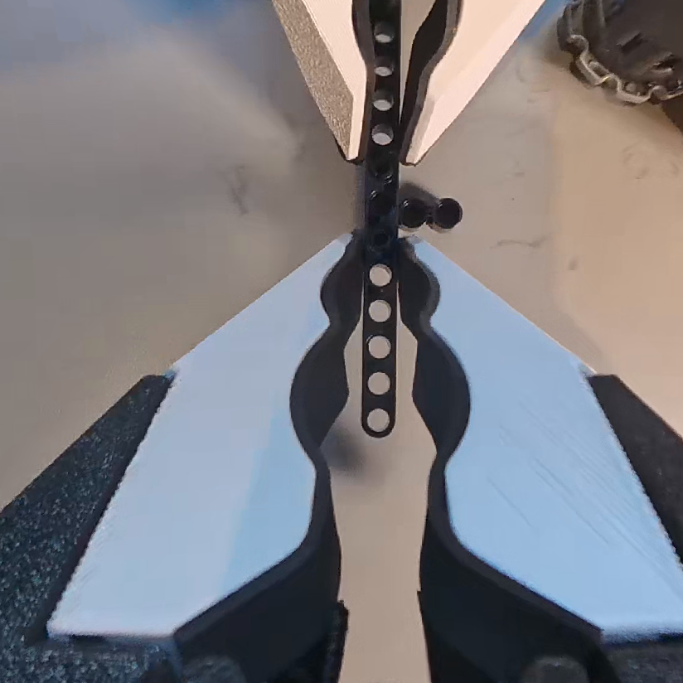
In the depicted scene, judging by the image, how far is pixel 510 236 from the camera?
0.164 metres

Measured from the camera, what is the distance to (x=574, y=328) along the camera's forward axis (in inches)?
6.47

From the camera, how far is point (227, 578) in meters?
0.070

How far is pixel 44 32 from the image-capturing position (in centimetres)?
16.6

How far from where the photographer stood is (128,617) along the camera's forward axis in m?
0.067

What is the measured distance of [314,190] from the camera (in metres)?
0.165

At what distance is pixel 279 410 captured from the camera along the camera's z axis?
3.55 inches

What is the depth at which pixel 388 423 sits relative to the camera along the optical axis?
159mm

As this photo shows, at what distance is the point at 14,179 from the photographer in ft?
0.545
